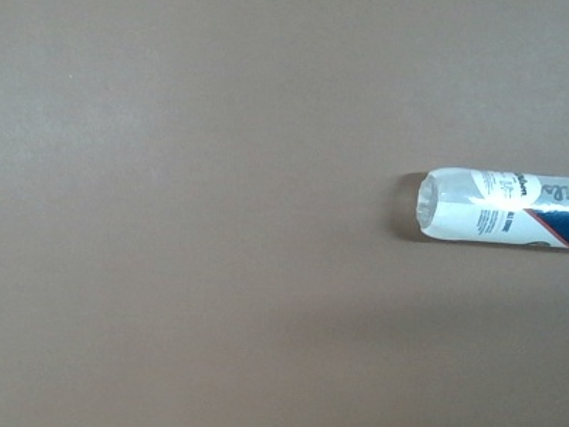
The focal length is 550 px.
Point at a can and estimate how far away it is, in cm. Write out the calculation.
Location: (464, 204)
Edges: (531, 244), (536, 175)
Size in pixels = sqrt((536 - 531)**2 + (244 - 175)**2) = 69 px
True size ~ 7.0 cm
Distance from the camera = focal length * true size / size in pixels = 550 * 7.0 / 69 = 55.8 cm
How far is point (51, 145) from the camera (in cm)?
60.8
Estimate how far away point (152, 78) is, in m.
0.59
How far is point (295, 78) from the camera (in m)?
0.59
